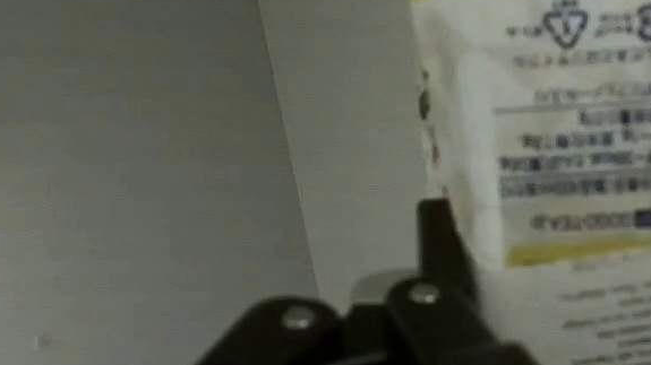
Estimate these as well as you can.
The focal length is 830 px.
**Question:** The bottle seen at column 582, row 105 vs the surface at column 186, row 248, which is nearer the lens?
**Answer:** The bottle seen at column 582, row 105.

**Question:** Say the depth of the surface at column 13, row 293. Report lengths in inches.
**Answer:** 13.9 in.

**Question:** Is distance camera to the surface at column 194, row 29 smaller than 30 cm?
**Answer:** Nope.

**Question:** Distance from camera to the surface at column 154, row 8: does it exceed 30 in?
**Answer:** Nope.

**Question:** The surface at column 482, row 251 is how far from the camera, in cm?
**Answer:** 13.4 cm.

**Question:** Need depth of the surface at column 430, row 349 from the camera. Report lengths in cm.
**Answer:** 10.8 cm.

